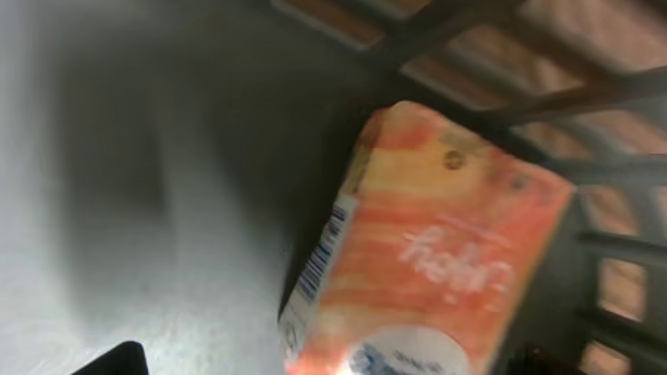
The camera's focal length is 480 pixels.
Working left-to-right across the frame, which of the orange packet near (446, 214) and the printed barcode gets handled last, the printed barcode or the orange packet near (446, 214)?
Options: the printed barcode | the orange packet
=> the orange packet
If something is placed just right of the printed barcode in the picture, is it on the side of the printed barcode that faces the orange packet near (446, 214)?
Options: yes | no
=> yes
